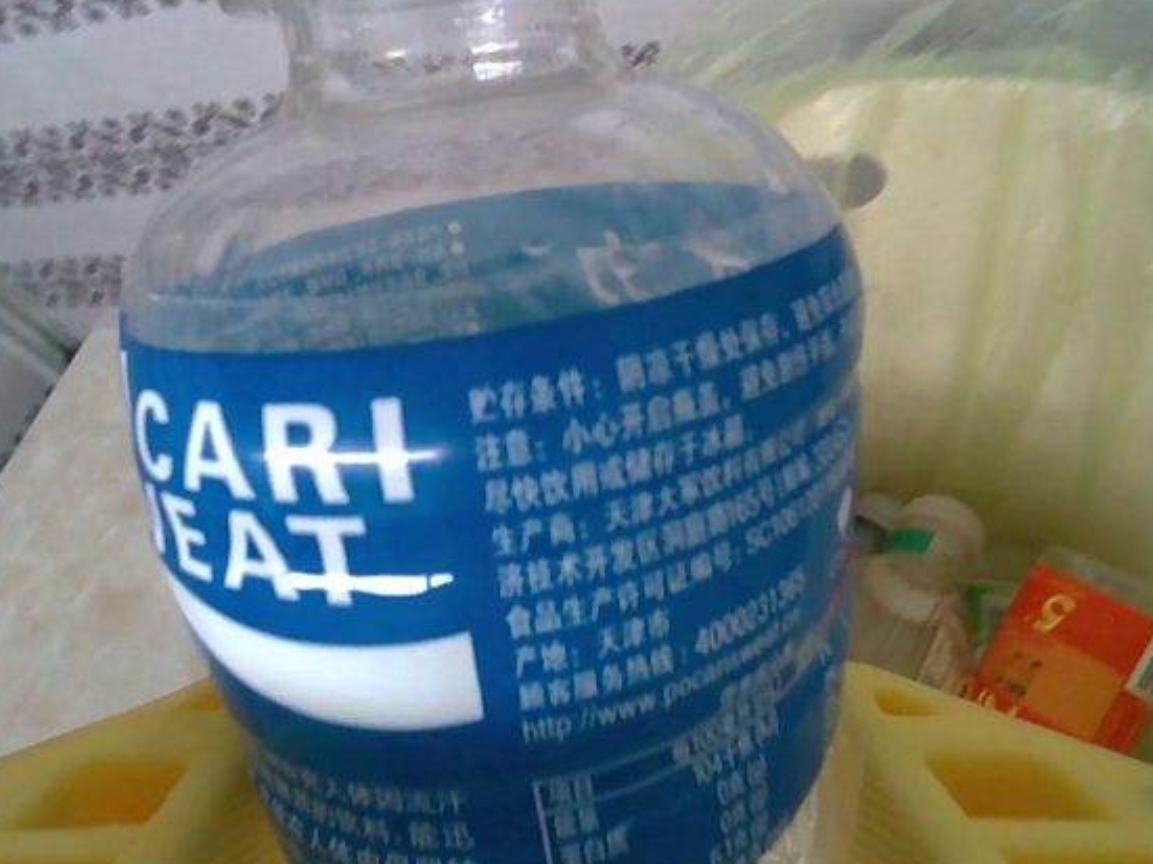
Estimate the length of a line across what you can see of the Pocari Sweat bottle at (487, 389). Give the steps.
Physical span ≈ 5.5 cm
Edge pixels: (128, 389), (856, 389)
Span in the image = 856 − 128 = 728 px
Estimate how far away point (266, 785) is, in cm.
6.9
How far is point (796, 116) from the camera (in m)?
0.29
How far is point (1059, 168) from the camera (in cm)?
26.7
